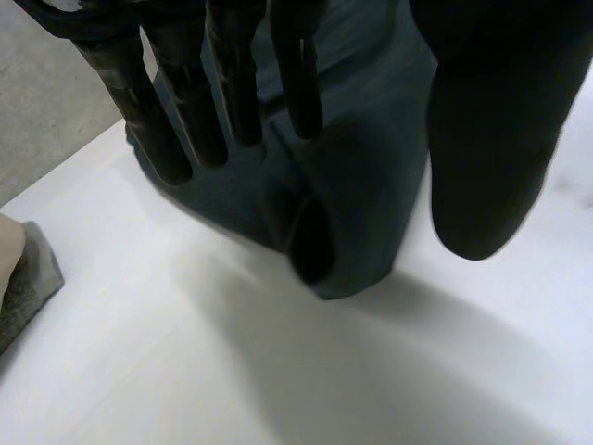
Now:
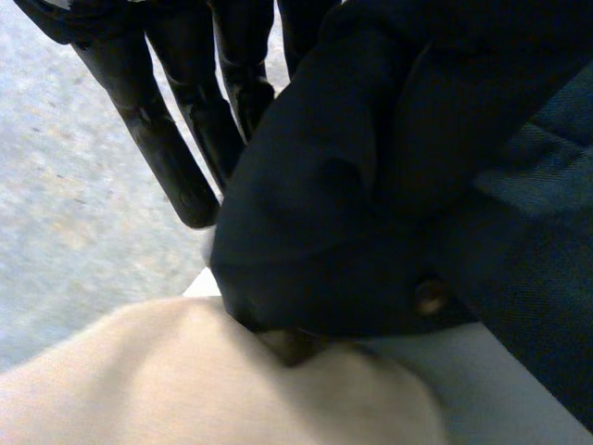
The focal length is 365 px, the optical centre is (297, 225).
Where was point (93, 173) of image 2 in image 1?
out of view
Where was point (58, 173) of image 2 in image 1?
out of view
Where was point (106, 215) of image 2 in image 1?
out of view
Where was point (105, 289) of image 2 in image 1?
out of view
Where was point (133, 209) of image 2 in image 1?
out of view
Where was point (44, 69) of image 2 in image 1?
out of view
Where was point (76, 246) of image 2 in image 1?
out of view
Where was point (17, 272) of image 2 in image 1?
out of view
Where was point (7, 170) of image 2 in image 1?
out of view
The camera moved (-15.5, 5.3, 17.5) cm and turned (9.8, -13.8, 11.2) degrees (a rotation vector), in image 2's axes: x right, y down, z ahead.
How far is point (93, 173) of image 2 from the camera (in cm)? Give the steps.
In image 1: out of view, so can't triangulate
Depth by eye ≈ 43.2 cm
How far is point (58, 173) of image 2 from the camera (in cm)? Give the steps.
In image 1: out of view, so can't triangulate
Depth by eye ≈ 41.9 cm
